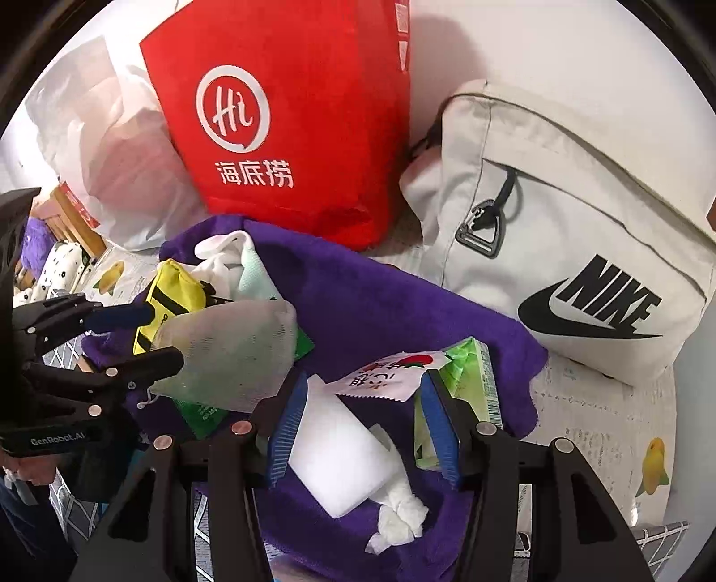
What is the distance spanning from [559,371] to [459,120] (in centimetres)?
21.7

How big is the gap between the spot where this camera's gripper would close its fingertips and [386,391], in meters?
0.014

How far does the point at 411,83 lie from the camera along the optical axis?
0.207m

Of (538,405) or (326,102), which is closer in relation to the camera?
(326,102)

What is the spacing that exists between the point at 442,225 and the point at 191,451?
0.200 meters

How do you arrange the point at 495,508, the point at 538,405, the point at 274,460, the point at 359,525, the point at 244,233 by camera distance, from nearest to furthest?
the point at 495,508
the point at 274,460
the point at 359,525
the point at 538,405
the point at 244,233

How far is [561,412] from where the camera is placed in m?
0.171

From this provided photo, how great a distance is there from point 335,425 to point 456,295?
125 millimetres

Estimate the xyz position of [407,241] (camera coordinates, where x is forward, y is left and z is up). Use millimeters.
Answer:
(280, -46, 65)

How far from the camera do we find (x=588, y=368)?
0.187 m

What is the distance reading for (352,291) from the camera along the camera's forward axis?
0.762 feet

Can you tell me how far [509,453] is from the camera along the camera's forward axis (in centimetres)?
6.1

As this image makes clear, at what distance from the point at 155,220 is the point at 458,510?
0.415 metres

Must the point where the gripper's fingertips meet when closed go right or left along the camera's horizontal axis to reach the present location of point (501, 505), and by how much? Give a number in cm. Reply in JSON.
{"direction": "right", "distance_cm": 3.1}

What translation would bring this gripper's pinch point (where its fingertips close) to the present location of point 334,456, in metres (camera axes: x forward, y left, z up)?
(0.006, 0.017, -0.047)

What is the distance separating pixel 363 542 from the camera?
0.423 feet

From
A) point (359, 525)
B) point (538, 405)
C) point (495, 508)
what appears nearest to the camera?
point (495, 508)

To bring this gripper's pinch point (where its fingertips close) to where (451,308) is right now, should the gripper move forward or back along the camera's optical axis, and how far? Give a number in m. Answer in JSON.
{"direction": "forward", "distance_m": 0.067}

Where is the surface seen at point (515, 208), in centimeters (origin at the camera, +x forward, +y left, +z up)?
(15.3, -9.9, 6.3)

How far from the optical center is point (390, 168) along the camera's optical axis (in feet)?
0.708

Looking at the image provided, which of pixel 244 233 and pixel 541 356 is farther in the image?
pixel 244 233

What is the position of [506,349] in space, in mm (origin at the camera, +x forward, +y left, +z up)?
(175, -101, -32)

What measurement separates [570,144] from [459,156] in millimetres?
83

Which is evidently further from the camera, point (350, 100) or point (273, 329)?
point (273, 329)

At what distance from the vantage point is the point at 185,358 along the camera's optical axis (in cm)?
15.6

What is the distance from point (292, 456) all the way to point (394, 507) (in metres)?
0.068

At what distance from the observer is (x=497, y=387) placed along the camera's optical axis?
0.522ft
